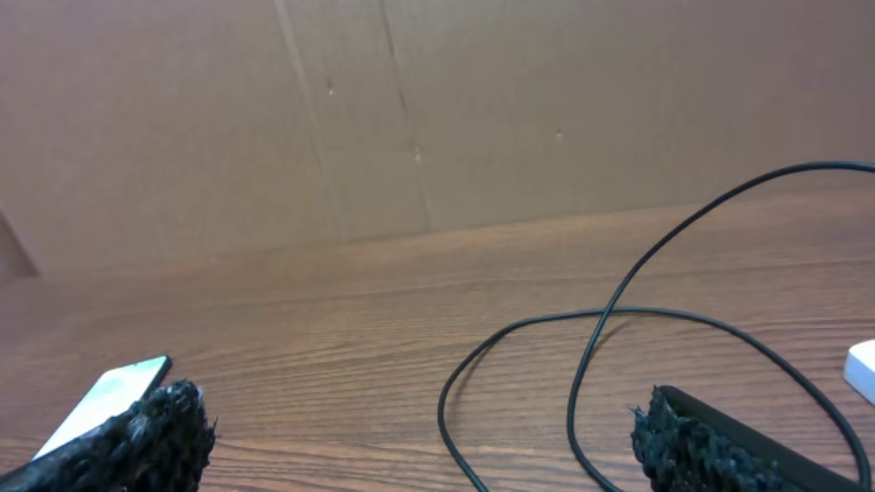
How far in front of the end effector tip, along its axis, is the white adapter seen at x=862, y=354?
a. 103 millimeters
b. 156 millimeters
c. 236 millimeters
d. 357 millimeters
b.
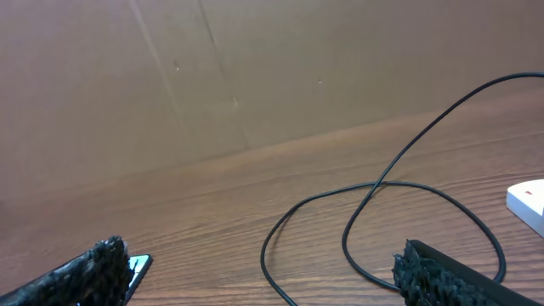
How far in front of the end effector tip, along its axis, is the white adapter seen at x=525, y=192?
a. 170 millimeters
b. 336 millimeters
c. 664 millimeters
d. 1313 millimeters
a.
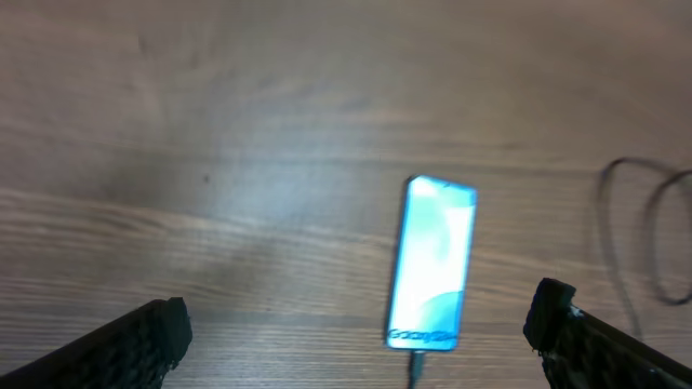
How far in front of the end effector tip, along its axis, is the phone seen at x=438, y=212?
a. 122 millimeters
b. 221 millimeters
b.
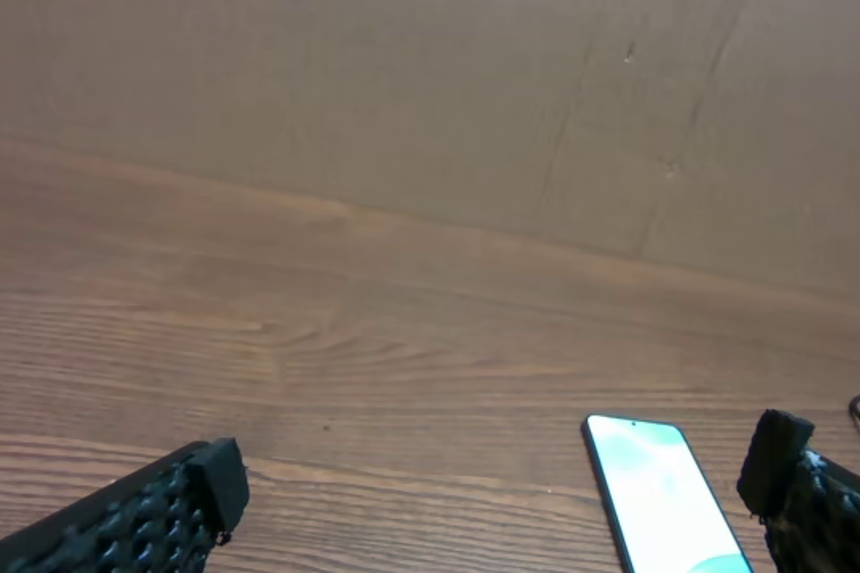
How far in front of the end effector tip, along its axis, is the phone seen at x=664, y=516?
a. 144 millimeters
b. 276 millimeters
a.
